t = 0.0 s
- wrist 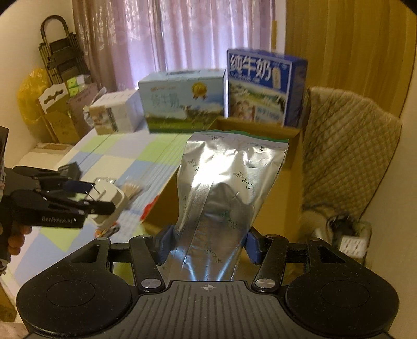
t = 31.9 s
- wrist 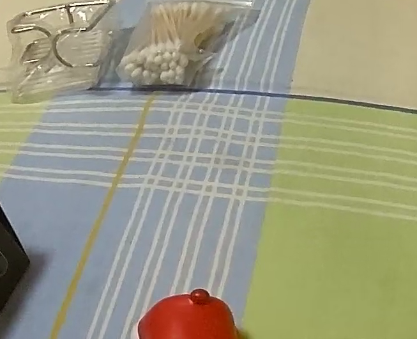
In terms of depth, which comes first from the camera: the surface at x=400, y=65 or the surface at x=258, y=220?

the surface at x=258, y=220

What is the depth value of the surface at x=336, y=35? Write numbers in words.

three hundred millimetres

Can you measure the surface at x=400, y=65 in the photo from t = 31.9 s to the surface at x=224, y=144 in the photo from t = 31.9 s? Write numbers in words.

one hundred twenty-six millimetres

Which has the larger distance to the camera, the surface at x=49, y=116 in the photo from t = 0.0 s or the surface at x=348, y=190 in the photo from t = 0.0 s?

the surface at x=49, y=116 in the photo from t = 0.0 s

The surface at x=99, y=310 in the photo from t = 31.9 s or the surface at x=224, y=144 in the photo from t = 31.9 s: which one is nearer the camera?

the surface at x=99, y=310 in the photo from t = 31.9 s

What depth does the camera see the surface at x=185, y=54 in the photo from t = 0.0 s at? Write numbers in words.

one thousand two hundred ninety millimetres

